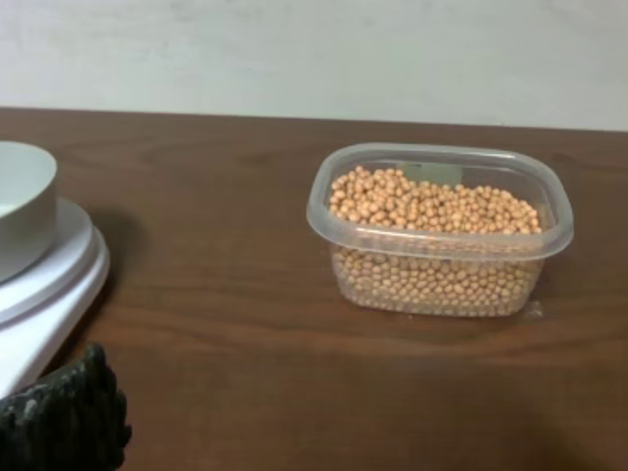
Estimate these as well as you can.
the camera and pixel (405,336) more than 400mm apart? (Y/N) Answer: N
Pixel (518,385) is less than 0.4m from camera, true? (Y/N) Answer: Y
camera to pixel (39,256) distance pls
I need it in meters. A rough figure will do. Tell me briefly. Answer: In this image, the depth of pixel (39,256) is roughly 0.35m.
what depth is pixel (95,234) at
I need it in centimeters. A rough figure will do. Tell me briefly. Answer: Pixel (95,234) is at a depth of 39cm.
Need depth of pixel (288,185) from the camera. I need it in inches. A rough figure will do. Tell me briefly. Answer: Pixel (288,185) sits 20in from the camera.
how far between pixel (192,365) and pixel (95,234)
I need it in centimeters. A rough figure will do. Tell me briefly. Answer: Pixel (192,365) and pixel (95,234) sit about 12cm from each other.
